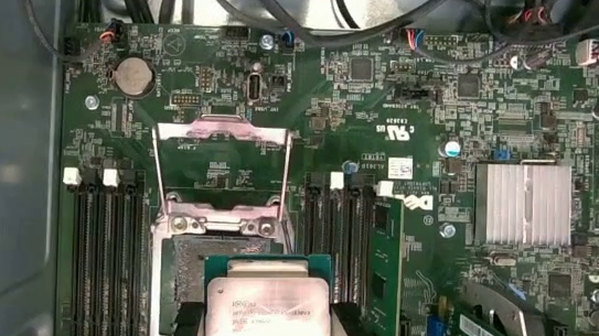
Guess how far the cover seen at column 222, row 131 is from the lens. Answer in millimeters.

The camera is 236 millimeters from the cover seen at column 222, row 131.

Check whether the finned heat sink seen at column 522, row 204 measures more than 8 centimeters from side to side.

no

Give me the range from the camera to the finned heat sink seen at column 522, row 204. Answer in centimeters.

I'd estimate 22.1 centimeters.

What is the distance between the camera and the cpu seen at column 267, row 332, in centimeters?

Approximately 15.0 centimeters.

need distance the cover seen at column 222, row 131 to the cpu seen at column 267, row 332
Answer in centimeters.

roughly 11.4 centimeters

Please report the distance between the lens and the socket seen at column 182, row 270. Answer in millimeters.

232 millimeters, roughly.

